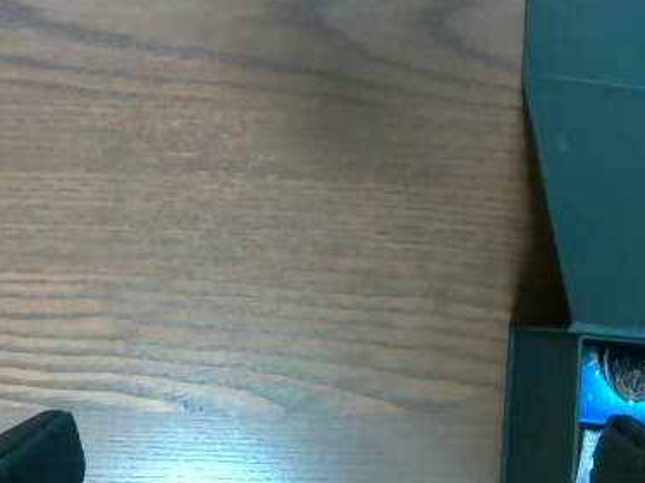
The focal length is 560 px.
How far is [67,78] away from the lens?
1.149 feet

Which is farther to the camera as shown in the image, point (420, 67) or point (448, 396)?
point (420, 67)

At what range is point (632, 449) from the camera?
82 millimetres

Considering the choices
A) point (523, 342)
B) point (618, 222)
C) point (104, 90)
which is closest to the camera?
point (618, 222)

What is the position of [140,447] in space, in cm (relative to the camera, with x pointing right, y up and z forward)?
(-10.6, -12.1, 32.6)

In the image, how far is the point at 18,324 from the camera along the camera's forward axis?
331 millimetres

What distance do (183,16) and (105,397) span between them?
0.241 meters

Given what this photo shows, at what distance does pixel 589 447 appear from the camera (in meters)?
0.298

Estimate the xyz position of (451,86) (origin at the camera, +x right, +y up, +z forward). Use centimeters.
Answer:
(8.3, 10.0, 36.0)

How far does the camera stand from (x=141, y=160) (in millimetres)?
346

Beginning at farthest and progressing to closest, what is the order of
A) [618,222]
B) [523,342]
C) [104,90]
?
[104,90], [523,342], [618,222]

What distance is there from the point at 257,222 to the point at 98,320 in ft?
0.362

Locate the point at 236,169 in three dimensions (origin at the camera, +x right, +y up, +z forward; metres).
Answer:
(-0.053, 0.045, 0.348)

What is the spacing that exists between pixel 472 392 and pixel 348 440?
0.081 m

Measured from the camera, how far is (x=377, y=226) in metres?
0.347

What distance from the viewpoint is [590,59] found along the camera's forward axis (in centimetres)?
36.6

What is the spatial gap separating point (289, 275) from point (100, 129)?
148mm

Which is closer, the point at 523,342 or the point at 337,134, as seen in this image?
the point at 523,342

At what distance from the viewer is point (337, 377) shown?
33.6 centimetres

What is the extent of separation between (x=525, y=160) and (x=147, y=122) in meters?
0.240

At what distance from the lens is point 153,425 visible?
32.8 cm

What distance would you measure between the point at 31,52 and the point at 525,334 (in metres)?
0.348
